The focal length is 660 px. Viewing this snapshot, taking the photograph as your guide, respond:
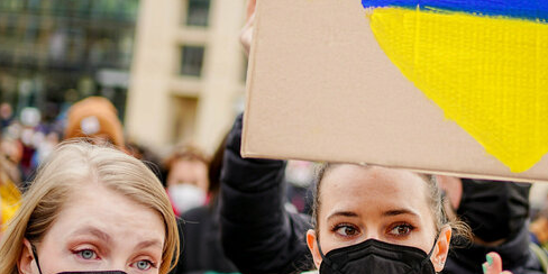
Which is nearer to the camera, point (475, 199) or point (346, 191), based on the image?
point (346, 191)

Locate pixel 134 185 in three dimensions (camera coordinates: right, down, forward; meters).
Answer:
(-0.38, 0.13, 1.85)

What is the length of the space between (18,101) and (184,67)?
8715 millimetres

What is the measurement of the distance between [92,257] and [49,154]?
0.56 metres

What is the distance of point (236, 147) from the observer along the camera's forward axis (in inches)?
94.3

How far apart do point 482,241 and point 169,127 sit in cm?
3337

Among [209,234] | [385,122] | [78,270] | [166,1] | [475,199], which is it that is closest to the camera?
[385,122]

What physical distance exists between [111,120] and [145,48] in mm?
30455

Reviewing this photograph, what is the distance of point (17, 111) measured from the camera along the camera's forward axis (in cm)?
3506

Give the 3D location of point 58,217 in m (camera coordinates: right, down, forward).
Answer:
(-0.57, 0.21, 1.79)

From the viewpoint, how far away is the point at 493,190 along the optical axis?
2.45m

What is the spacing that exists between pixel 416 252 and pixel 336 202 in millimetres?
249

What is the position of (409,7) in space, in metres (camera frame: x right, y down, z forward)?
(0.29, -0.27, 1.38)

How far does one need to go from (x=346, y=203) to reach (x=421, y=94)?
505 mm

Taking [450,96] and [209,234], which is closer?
[450,96]

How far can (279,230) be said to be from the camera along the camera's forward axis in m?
2.51

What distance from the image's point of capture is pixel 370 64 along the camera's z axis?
4.49 ft

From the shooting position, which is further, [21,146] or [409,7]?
[21,146]

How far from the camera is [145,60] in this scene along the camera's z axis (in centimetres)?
3419

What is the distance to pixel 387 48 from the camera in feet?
4.49

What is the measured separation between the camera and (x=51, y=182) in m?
1.90

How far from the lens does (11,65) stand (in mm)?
35357

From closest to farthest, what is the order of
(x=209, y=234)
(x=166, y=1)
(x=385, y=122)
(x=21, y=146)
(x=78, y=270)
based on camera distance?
(x=385, y=122)
(x=78, y=270)
(x=209, y=234)
(x=21, y=146)
(x=166, y=1)
